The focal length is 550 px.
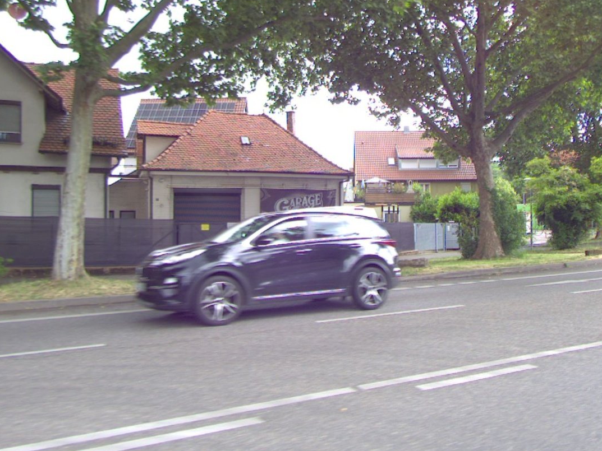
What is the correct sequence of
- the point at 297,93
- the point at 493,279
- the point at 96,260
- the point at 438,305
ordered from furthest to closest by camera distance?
1. the point at 297,93
2. the point at 96,260
3. the point at 493,279
4. the point at 438,305

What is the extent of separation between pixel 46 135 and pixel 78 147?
6.75 metres

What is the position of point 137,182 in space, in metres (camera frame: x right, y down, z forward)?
(-8.35, -2.10, 28.46)

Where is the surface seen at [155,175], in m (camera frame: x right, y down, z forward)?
(-6.57, -2.18, 25.16)

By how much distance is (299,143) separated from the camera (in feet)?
94.4

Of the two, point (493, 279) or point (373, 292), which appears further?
point (493, 279)

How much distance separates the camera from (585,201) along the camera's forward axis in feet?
92.0

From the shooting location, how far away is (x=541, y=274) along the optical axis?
14044 mm

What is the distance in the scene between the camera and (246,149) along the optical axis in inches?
1075

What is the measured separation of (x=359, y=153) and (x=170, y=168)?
127 feet

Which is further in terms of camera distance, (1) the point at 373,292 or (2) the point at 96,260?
(2) the point at 96,260

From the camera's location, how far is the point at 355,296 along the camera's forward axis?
10502 millimetres

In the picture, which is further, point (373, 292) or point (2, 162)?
point (2, 162)

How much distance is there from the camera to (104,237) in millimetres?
17873

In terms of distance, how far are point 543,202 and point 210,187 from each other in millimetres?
18176

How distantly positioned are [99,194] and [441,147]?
539 inches

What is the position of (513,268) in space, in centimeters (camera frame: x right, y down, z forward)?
(631, 121, 1628)

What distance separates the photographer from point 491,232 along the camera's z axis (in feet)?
67.4

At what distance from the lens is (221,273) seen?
815cm

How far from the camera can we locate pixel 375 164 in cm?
6031

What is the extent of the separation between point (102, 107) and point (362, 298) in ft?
46.0

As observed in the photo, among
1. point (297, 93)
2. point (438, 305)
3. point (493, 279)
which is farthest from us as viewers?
point (297, 93)

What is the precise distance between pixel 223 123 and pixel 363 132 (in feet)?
123
